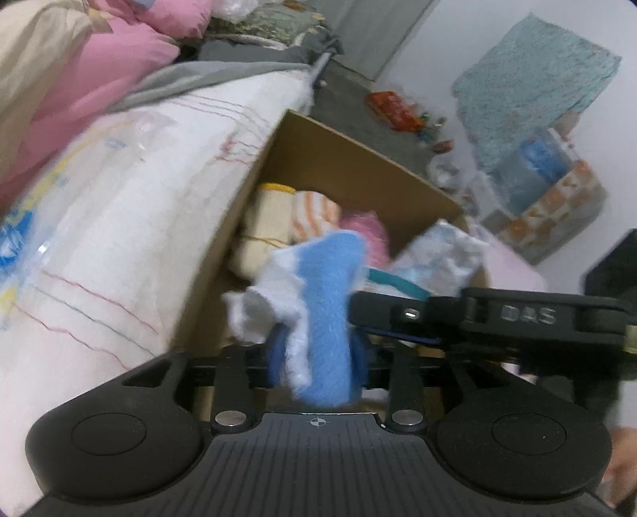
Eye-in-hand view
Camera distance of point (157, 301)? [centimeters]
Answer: 15.9
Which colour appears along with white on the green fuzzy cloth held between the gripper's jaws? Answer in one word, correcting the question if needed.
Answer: Blue
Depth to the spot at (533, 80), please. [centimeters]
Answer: 119.2
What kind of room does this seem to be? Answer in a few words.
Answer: A cluttered bedroom
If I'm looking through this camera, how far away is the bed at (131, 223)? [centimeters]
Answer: 16.3
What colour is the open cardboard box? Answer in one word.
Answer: Brown
